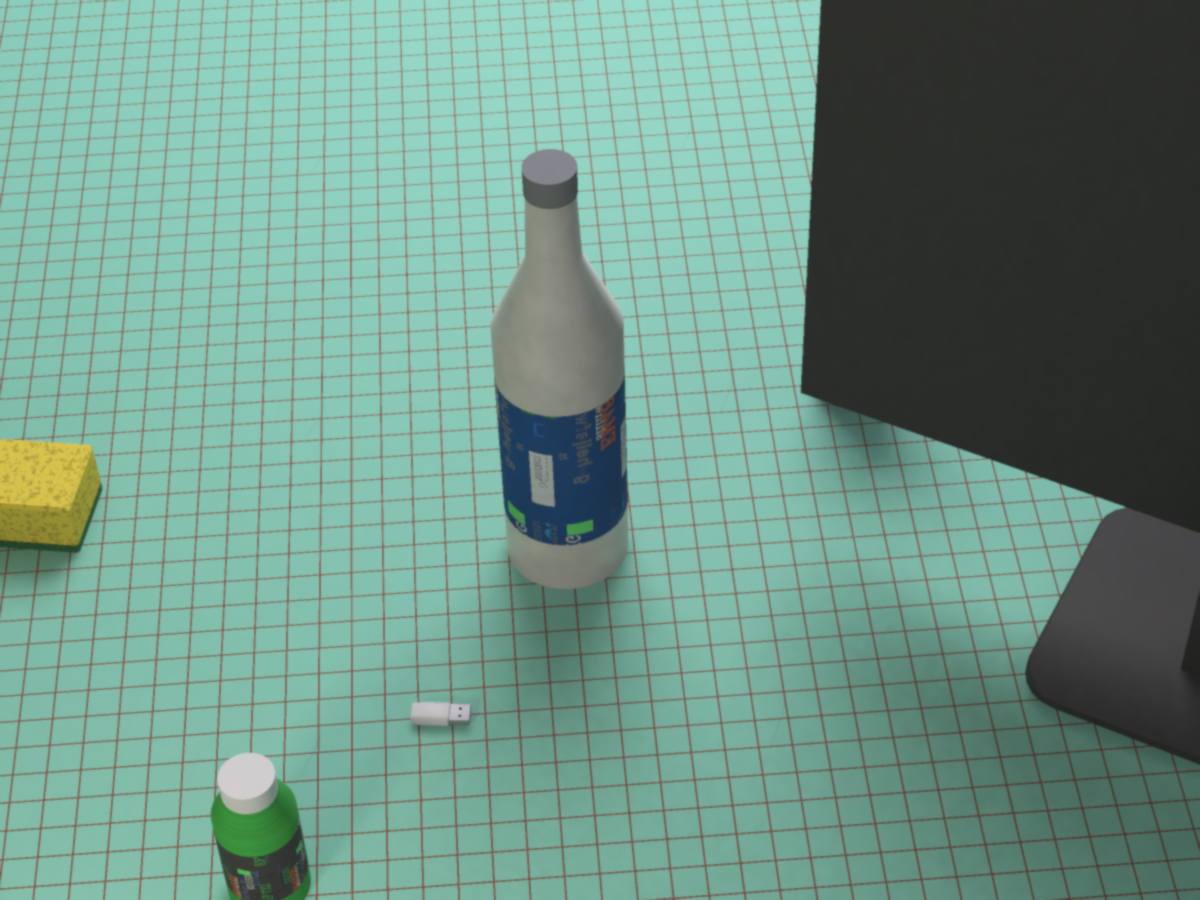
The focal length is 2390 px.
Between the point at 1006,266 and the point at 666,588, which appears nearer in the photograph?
the point at 1006,266

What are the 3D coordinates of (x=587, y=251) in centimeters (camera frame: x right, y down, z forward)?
(-0.9, -14.0, 168.6)

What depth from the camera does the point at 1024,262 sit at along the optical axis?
1289mm

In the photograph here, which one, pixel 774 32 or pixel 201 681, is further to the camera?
pixel 774 32

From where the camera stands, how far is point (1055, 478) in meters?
1.39

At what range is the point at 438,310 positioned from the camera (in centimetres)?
164.7

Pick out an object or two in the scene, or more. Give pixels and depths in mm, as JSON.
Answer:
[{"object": "bottle", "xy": [259, 832], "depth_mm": 1257}]

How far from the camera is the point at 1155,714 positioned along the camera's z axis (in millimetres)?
1379

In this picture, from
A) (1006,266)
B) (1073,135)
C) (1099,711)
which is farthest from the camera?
(1099,711)

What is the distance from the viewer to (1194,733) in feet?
4.49

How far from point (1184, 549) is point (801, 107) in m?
0.50

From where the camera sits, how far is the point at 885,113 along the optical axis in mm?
1268

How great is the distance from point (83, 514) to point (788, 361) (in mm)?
472

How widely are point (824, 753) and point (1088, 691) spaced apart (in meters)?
0.16

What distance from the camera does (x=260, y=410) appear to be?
62.32 inches

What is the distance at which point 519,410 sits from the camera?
1.37 metres

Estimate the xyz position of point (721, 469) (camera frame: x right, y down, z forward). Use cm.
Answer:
(7.8, 1.3, 153.6)

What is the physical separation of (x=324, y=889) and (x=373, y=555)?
0.807 feet
